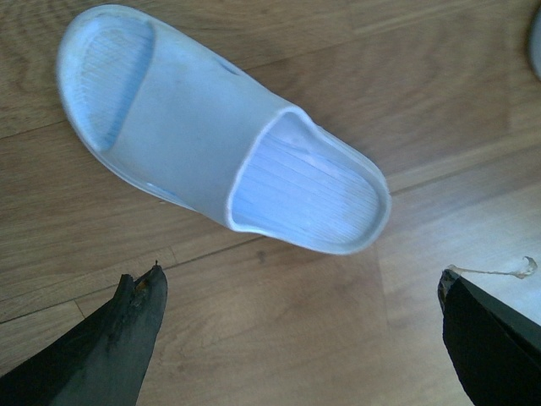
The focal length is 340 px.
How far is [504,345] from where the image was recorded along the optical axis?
0.236 ft

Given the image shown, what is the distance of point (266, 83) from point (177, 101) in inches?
2.67

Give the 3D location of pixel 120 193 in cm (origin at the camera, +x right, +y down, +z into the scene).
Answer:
(-10.2, -1.0, 23.0)

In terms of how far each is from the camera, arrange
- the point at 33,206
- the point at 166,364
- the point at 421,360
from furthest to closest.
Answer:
the point at 421,360 → the point at 166,364 → the point at 33,206

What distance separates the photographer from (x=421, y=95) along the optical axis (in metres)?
0.262

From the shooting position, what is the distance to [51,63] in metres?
0.198

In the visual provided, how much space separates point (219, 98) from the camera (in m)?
0.189

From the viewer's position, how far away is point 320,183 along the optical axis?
0.251m

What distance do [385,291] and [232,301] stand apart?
14.1 cm

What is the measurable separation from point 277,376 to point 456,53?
1.018 ft

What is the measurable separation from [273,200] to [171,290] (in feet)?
0.348

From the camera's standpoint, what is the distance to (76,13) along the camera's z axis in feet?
0.633

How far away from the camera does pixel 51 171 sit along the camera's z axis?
0.216 m

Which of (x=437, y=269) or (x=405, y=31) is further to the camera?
(x=437, y=269)

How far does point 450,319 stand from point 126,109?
0.196 meters

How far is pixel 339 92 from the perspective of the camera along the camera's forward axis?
0.245 metres

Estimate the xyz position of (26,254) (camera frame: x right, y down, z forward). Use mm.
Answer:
(-166, 32, 228)

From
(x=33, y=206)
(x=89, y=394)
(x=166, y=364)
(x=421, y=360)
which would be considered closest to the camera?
(x=89, y=394)

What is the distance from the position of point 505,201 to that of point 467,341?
0.288m

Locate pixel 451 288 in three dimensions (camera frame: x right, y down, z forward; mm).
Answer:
(49, 22, 90)

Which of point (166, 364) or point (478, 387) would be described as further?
point (166, 364)

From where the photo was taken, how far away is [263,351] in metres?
0.298
